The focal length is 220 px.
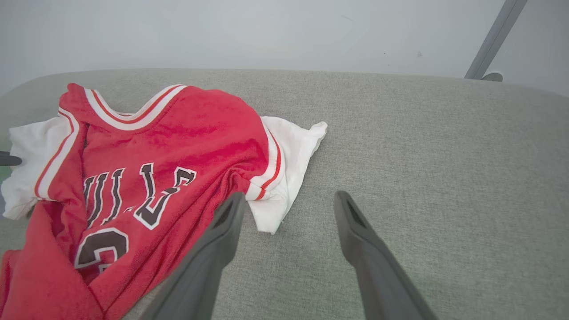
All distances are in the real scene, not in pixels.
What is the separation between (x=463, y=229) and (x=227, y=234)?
0.621ft

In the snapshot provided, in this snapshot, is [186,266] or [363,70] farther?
[363,70]

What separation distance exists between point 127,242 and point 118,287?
0.102 ft

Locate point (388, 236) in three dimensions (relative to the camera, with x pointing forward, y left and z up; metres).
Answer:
(0.174, -0.083, -0.061)

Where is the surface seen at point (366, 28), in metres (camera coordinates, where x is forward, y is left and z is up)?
(0.411, -0.157, 0.247)

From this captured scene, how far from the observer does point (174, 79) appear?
0.361 metres

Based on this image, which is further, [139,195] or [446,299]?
[139,195]

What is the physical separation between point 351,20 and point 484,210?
37.9 cm

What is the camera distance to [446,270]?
6.18 inches

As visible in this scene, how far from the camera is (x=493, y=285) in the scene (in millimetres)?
149

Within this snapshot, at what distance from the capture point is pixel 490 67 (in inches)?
18.03

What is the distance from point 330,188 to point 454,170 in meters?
0.119

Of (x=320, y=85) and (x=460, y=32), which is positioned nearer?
(x=320, y=85)

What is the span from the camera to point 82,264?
6.64 inches

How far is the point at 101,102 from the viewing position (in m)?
0.264

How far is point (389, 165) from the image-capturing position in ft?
0.695

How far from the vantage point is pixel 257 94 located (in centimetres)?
30.5
